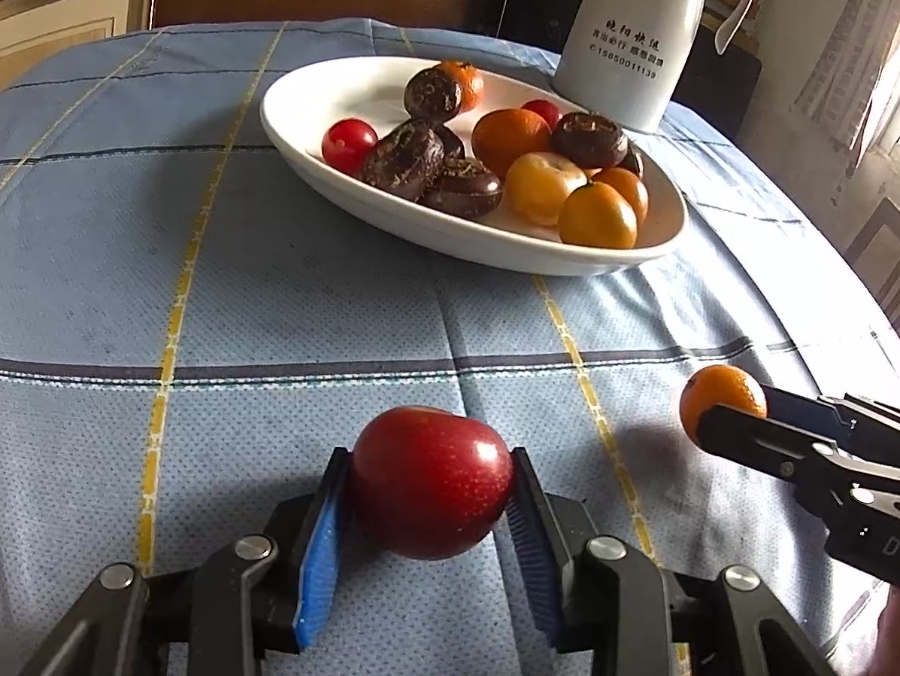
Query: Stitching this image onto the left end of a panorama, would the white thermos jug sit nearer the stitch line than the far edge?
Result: yes
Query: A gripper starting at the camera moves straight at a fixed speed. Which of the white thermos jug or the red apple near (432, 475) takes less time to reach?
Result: the red apple
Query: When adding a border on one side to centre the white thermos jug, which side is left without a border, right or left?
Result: left
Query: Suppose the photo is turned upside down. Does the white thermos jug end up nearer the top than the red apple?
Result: no
